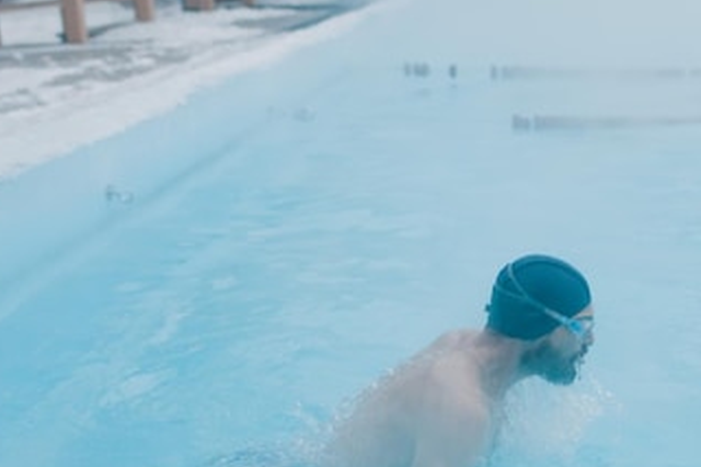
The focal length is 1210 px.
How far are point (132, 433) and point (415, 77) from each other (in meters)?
8.21

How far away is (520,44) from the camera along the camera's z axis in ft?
46.0

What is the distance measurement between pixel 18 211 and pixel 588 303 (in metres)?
3.24

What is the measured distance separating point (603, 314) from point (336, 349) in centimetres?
111

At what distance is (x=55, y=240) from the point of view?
5.57 metres

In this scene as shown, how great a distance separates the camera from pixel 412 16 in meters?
15.7

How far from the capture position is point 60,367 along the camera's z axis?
443cm

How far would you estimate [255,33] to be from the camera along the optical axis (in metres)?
11.6

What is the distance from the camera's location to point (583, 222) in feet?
20.0

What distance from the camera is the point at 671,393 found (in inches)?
155

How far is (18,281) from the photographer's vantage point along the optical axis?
521cm

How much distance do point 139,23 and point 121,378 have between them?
26.5ft

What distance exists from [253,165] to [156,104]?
996 millimetres

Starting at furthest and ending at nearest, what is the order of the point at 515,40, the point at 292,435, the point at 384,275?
the point at 515,40, the point at 384,275, the point at 292,435

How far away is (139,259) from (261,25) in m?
7.27

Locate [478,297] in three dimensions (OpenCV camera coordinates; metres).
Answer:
(0.54, 0.27, 5.10)

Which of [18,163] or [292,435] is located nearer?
[292,435]

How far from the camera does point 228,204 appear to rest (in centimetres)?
689

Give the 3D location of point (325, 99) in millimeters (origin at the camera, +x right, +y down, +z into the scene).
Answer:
(-204, -1128, 10431)

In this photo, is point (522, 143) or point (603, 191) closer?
point (603, 191)

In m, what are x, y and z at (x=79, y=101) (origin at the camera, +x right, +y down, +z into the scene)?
(-1.44, -0.70, 6.76)

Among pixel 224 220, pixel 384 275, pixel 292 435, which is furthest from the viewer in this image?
pixel 224 220

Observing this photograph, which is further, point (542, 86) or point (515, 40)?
point (515, 40)
